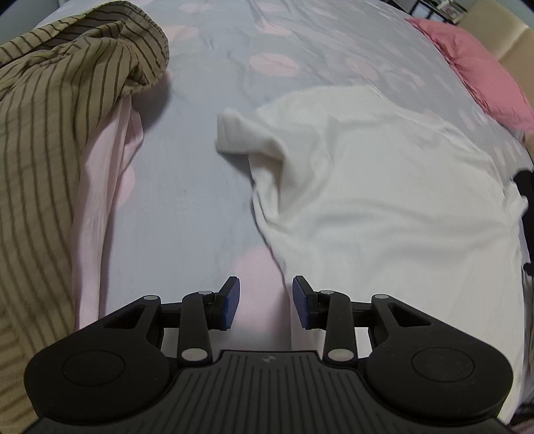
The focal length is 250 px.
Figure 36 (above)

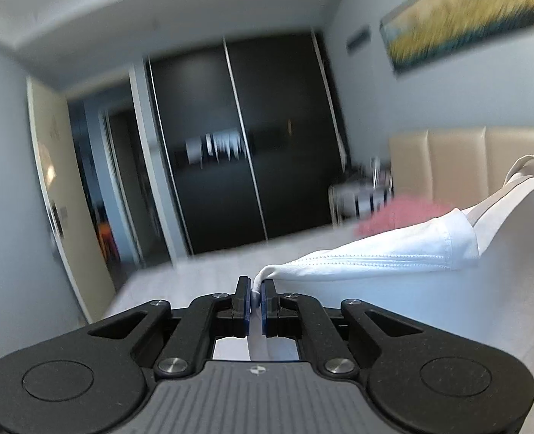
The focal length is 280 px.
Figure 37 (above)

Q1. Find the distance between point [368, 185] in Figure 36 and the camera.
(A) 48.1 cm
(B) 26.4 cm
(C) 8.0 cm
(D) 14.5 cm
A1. (B) 26.4 cm

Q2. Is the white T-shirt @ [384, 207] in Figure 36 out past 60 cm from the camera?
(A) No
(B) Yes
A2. (A) No

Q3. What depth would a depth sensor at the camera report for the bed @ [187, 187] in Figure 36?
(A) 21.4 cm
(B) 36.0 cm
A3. (A) 21.4 cm

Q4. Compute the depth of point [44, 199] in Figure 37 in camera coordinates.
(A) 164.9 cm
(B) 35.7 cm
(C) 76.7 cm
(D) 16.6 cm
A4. (A) 164.9 cm

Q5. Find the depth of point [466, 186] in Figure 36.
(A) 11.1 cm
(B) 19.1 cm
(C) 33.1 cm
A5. (C) 33.1 cm

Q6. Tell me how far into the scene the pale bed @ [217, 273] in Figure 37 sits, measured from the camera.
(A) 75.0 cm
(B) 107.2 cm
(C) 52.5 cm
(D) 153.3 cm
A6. (D) 153.3 cm

